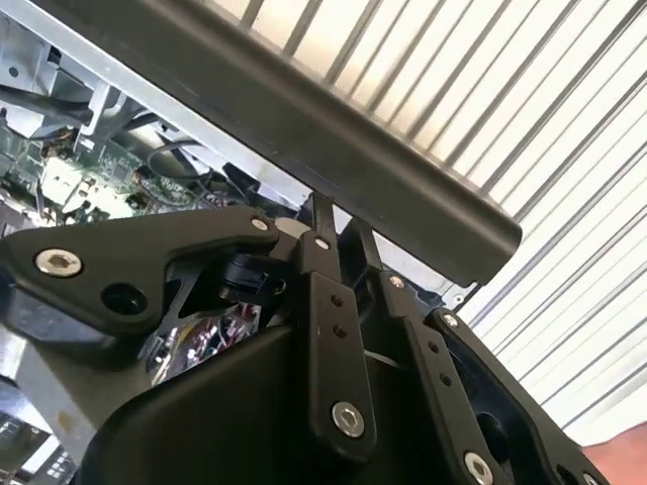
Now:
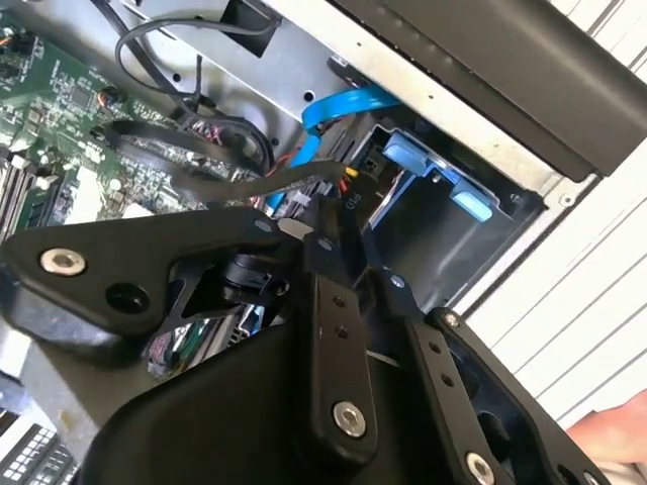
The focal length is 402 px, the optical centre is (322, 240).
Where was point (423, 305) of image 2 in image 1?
hidden
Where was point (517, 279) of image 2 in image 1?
[485, 327]
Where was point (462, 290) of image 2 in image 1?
hidden
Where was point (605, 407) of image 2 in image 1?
[589, 444]
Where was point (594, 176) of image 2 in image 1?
[476, 284]
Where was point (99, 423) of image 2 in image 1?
on the gripper
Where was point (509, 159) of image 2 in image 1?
[413, 270]
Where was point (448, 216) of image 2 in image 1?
hidden
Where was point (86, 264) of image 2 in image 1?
on the gripper
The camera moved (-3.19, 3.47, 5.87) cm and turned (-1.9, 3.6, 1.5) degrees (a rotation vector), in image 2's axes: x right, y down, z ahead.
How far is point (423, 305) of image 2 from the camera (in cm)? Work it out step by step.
Same point in image 1: hidden, so can't triangulate
Depth by eye ≈ 19.1 cm
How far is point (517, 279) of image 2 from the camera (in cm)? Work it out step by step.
Same point in image 1: (485, 327)
Lens distortion: small
Corrected for the turn = (485, 327) rotated by (1.9, -3.6, -1.5) degrees = (457, 307)
Shift in x = 457 - 517 = -60 px
Pixels from centre = 457 - 322 = 135 px
Depth = (focal length * move right - pixels from centre * move ahead) / shift = (402 * (-3.19) - 135 * 5.87) / (-60) = (-1282.38 - 792.45) / (-60) = -2074.83 / (-60) = 34.6 cm
